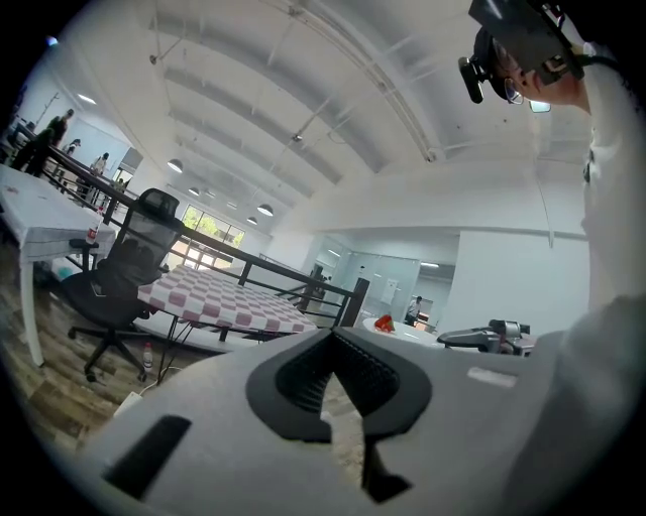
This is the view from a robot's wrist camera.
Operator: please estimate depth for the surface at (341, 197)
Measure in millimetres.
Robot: Estimated at 4066 mm.
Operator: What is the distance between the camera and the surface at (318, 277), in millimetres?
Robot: Depth: 3884 mm.
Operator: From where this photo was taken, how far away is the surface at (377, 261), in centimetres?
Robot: It's about 512.1 cm away.
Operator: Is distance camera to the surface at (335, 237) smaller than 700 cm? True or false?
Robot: True.
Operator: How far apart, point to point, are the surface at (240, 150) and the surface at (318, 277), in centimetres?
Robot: Roughly 494.8 cm.
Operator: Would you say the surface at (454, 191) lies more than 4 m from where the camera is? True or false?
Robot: False.
